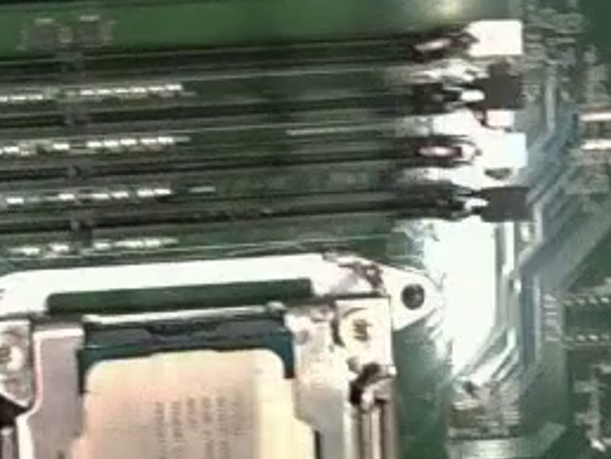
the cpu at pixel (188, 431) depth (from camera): 7.3 inches.
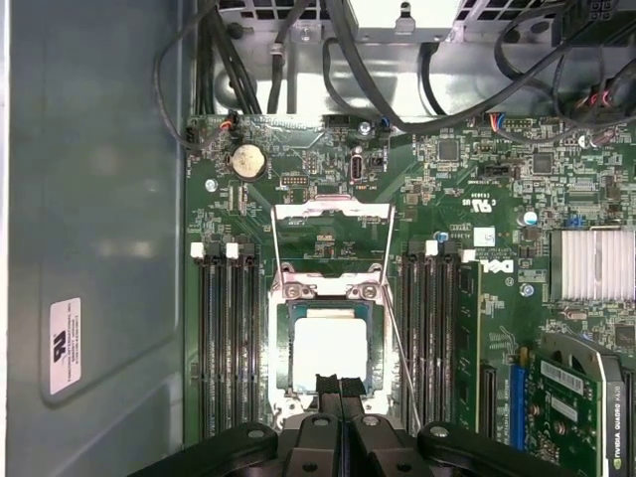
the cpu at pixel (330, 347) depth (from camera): 9.3 inches.
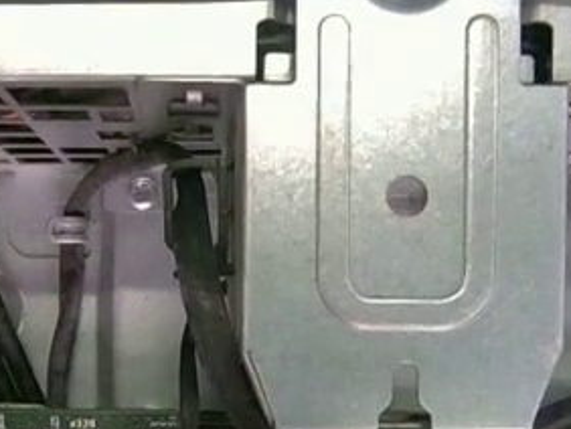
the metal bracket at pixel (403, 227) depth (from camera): 4.9 inches.
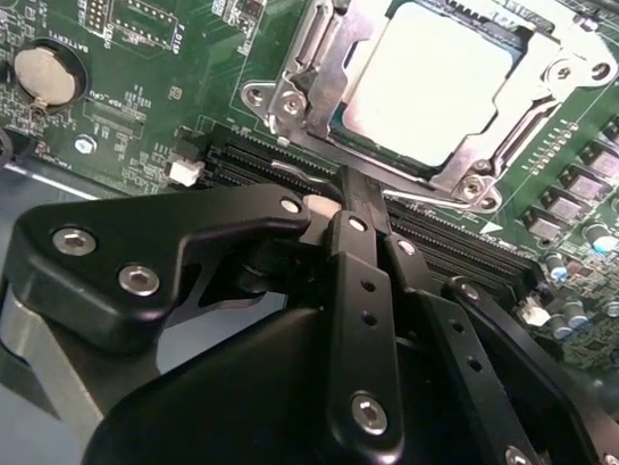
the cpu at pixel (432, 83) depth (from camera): 5.3 inches.
